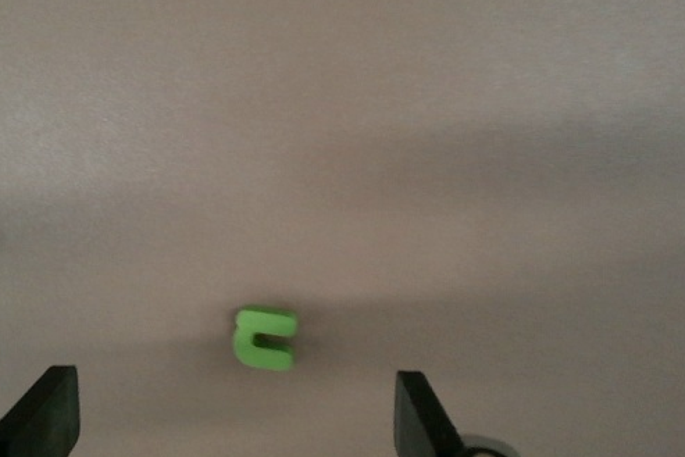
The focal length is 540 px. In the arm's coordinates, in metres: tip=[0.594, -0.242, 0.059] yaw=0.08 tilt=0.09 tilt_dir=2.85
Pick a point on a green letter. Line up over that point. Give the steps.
Green letter: at (266, 345)
Spot straight below the gripper: (258, 334)
Error right in the picture ≈ 0.003 m
Error up in the picture ≈ -0.005 m
Picture right, in the arm's axes = (cos(yaw), sin(yaw)) = (cos(0.08), sin(0.08)) = (0.997, 0.080)
Picture up, in the arm's axes = (-sin(yaw), cos(yaw)) = (-0.080, 0.997)
Move = error right × picture right + error up × picture up = 0.003 × (0.997, 0.080) + (-0.005) × (-0.080, 0.997) = (0.003, -0.005) m
Target = tip + move = (0.594, -0.242) + (0.003, -0.005) = (0.597, -0.247) m
Length of the move = √(0.003² + (-0.005)²) = 0.006 m
Lined up to begin with (within 0.02 m)? 0.006 < 0.02, so yes
